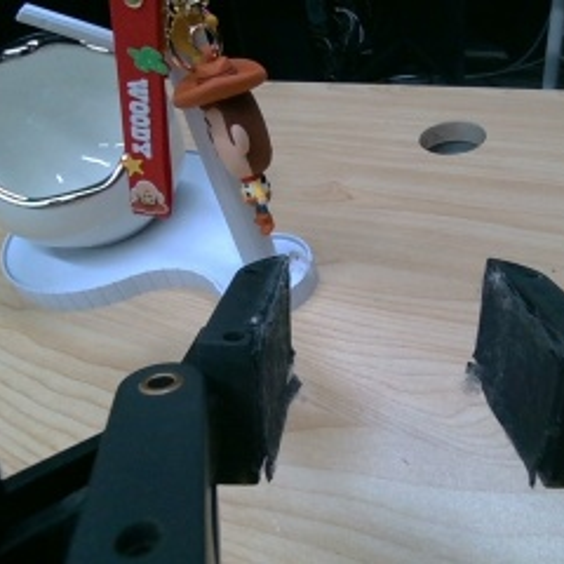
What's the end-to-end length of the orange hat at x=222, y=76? 3.2 cm.
